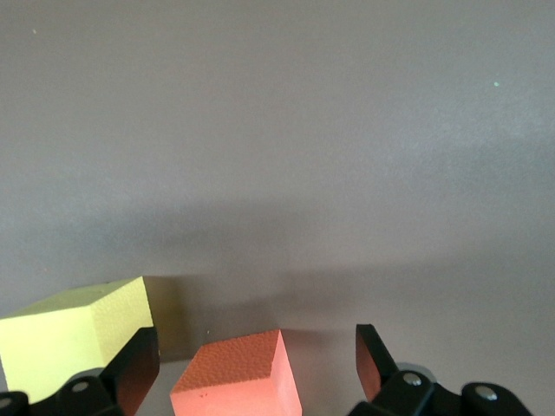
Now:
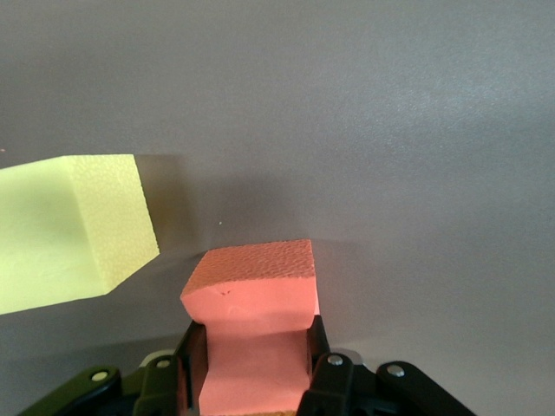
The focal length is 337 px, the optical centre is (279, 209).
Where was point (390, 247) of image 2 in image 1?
[349, 355]
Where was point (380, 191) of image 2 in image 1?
[338, 309]
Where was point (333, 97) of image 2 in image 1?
[298, 234]
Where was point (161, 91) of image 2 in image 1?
[165, 227]
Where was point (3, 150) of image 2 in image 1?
[46, 268]
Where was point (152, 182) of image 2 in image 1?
[157, 294]
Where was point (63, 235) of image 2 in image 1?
[85, 361]
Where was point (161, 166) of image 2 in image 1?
[164, 284]
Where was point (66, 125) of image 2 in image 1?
[92, 250]
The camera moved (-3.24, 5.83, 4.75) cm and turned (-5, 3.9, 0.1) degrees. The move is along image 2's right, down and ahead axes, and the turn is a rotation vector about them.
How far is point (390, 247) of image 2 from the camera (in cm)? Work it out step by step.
In image 1: (349, 355)
Lens distortion: small
With the camera's turn undone = (349, 355) rotated by (5, -3.9, -0.1) degrees = (324, 320)
Parallax in y = 320 − 247 = 73 px
Pixels from centre = 320 − 209 = 111 px
Depth = (focal length × move down − pixels from centre × move ahead) ÷ parallax = (337 × 5.83 − 111 × 4.75) ÷ 73 = (1964.71 − 527.25) ÷ 73 = 1437.46 ÷ 73 = 19.7 cm
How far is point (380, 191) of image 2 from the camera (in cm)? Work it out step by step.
In image 1: (338, 309)
Lens distortion: small
With the camera's turn undone = (338, 309) rotated by (5, -3.9, -0.1) degrees = (314, 277)
Parallax in y = 277 − 191 = 86 px
Pixels from centre = 277 − 209 = 68 px
Depth = (focal length × move down − pixels from centre × move ahead) ÷ parallax = (337 × 5.83 − 68 × 4.75) ÷ 86 = (1964.71 − 323) ÷ 86 = 1641.71 ÷ 86 = 19.1 cm
